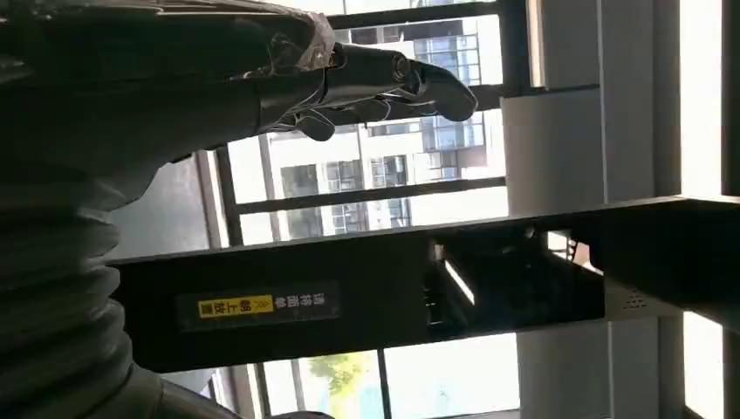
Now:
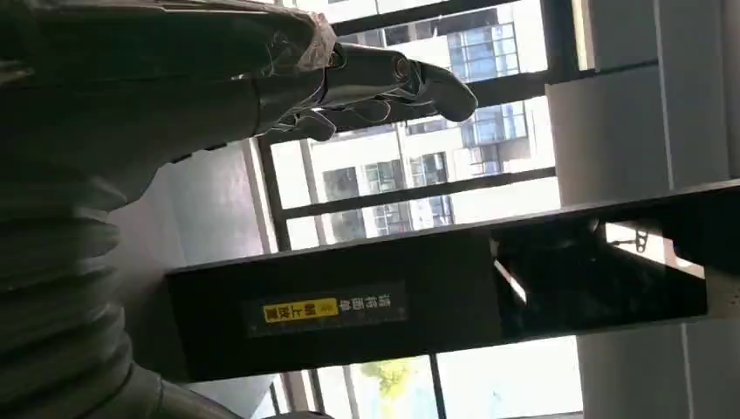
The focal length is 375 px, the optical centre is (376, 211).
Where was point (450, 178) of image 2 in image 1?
[409, 181]
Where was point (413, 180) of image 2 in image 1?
[373, 181]
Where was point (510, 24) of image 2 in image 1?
[474, 35]
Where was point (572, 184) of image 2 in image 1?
[520, 194]
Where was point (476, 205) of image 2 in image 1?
[433, 209]
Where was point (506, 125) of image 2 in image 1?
[466, 133]
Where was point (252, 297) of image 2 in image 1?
[189, 291]
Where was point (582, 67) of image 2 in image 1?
[534, 84]
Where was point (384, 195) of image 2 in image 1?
[343, 195]
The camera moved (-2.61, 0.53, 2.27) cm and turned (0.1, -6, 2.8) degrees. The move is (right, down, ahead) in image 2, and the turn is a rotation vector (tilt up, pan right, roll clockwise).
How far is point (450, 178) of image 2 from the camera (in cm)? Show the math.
Same point in image 1: (409, 181)
Lens distortion: small
Corrected for the turn = (409, 181) rotated by (-0.1, 6, -2.8) degrees = (448, 179)
Shift in x = 448 - 450 = -2 px, too small to triangulate
Depth by eye ≈ 244.1 cm
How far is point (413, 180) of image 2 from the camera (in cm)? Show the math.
Same point in image 1: (373, 181)
Lens distortion: small
Corrected for the turn = (373, 181) rotated by (-0.1, 6, -2.8) degrees = (411, 181)
Shift in x = 411 - 413 = -2 px, too small to triangulate
Depth by eye ≈ 247.4 cm
